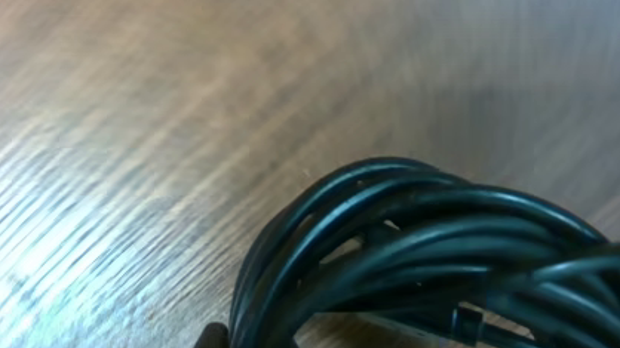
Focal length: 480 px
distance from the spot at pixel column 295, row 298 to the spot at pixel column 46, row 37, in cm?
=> 8.9 centimeters
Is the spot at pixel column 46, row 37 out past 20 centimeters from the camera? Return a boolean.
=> false
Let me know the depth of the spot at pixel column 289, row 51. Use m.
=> 0.119 meters
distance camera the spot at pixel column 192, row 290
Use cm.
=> 12.5 centimeters
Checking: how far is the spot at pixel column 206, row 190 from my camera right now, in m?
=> 0.122 meters
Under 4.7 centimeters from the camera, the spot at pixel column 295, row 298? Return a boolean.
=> false
